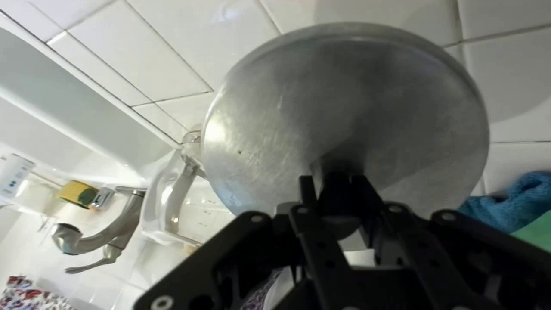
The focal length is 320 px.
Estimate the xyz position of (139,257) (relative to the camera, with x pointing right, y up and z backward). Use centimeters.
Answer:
(-41.7, -30.2, -94.8)

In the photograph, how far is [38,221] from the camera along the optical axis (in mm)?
1340

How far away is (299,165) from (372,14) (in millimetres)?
106

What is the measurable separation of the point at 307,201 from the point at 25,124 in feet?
3.444

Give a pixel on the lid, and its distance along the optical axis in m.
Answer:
(275, 108), 0.154 m

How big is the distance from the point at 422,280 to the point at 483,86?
0.189 m

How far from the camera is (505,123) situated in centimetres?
24.1

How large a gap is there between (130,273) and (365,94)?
3.276ft

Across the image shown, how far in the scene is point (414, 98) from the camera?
137 millimetres

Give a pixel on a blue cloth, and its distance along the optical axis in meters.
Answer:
(512, 202), 0.297 meters

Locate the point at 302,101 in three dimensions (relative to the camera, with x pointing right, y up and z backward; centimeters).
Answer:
(1.2, 2.6, -14.9)

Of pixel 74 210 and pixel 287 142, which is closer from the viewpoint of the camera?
pixel 287 142

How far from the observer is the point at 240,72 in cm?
14.5

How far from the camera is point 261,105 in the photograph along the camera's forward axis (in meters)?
0.154

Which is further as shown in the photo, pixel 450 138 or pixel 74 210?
pixel 74 210

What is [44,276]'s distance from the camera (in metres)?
1.074

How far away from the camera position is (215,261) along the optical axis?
0.096 metres

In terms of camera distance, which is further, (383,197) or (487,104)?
(487,104)

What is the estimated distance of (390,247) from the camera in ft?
0.359
